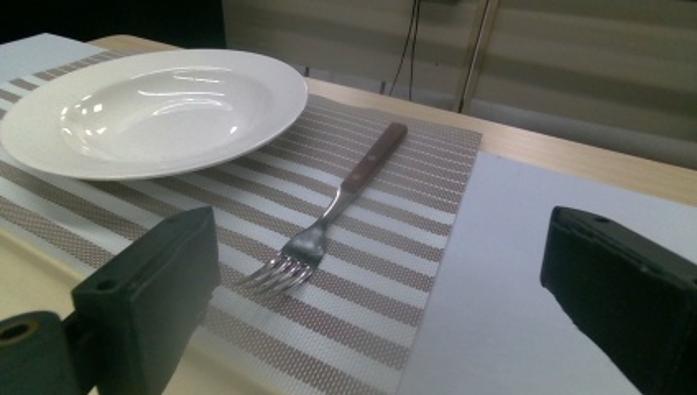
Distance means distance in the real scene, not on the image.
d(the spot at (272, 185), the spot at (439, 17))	124.1 centimeters
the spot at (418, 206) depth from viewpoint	23.8 centimeters
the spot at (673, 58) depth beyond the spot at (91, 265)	85.4 centimeters
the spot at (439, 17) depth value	125.3 centimeters
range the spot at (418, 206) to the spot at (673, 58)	128.3 centimeters
